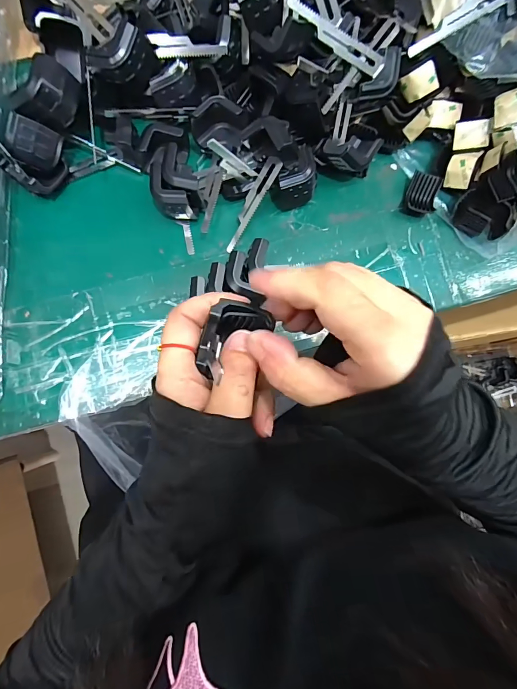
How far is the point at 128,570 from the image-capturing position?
0.188 meters

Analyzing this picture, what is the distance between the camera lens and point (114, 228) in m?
0.304

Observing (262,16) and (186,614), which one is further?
(262,16)

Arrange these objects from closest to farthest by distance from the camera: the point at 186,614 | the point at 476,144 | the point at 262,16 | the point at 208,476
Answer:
the point at 208,476 → the point at 186,614 → the point at 262,16 → the point at 476,144

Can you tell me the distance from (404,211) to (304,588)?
30.9 centimetres

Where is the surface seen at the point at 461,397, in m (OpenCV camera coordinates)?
(0.104, 0.027, 0.183)

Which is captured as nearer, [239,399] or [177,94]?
[239,399]

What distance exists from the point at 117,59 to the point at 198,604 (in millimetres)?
361

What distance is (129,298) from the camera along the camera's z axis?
299 millimetres

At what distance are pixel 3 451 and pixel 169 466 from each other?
3.496 feet

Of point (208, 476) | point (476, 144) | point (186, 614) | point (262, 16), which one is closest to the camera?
point (208, 476)

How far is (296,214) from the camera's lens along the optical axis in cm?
31.8

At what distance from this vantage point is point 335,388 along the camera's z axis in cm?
17.4

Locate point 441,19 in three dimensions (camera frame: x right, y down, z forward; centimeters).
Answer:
(14.3, -25.5, 27.8)

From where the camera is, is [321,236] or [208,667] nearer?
[208,667]

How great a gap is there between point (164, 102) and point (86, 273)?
15.0 centimetres

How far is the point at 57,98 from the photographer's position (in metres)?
0.256

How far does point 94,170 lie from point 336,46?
21.9cm

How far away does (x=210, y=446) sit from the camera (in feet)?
0.550

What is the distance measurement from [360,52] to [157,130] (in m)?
0.169

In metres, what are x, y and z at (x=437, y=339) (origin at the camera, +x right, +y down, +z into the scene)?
(0.080, -0.002, 0.158)

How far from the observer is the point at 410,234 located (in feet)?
1.062

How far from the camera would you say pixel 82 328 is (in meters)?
0.292
